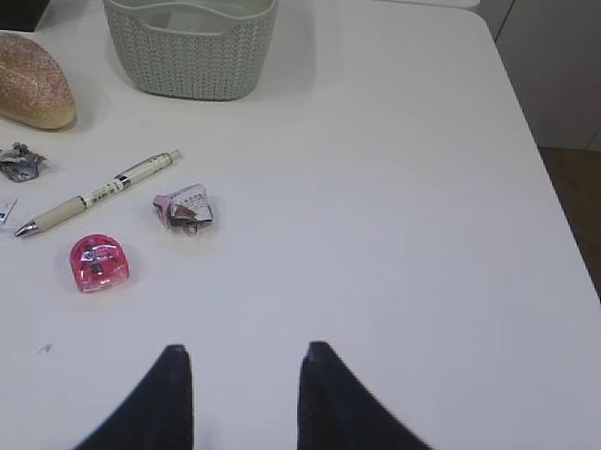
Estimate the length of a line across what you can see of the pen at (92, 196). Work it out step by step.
Real size ~ 14.8 cm
Edge pixels: (16, 236), (178, 152)
Size in the image = sqrt((178 - 16)**2 + (236 - 152)**2) = 182 px
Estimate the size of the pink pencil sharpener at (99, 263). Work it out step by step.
Real size ~ 4.1 cm
Edge pixels: (90, 236), (107, 288)
Size in the image = sqrt((107 - 90)**2 + (288 - 236)**2) = 55 px
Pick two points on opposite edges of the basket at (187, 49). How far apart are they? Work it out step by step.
Real size ~ 13.4 cm
Edge pixels: (116, 50), (266, 50)
Size in the image = 266 - 116 = 150 px
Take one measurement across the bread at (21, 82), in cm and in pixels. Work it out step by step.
Real size ~ 6.4 cm
Edge pixels: (5, 115), (39, 47)
Size in the image = sqrt((39 - 5)**2 + (115 - 47)**2) = 76 px
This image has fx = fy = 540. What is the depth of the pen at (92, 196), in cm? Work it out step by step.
Depth = focal length * real size / size in the image = 540 * 14.8 / 182 = 43.9 cm
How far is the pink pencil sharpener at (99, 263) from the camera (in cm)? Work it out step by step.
Depth = focal length * real size / size in the image = 540 * 4.1 / 55 = 40.3 cm
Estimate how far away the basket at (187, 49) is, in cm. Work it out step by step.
Depth = focal length * real size / size in the image = 540 * 13.4 / 150 = 48.2 cm
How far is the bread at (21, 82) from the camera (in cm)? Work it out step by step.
Depth = focal length * real size / size in the image = 540 * 6.4 / 76 = 45.5 cm
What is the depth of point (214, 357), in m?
0.358
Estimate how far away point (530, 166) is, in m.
0.491
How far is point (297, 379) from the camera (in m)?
0.352
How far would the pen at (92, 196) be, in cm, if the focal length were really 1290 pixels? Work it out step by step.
Depth = focal length * real size / size in the image = 1290 * 14.8 / 182 = 104.9 cm
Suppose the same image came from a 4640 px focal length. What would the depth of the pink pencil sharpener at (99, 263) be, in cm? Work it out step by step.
Depth = focal length * real size / size in the image = 4640 * 4.1 / 55 = 345.9 cm
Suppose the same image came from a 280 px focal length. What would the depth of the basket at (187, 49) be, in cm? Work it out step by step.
Depth = focal length * real size / size in the image = 280 * 13.4 / 150 = 25.0 cm
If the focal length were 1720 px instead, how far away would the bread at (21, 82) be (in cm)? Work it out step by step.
Depth = focal length * real size / size in the image = 1720 * 6.4 / 76 = 144.8 cm
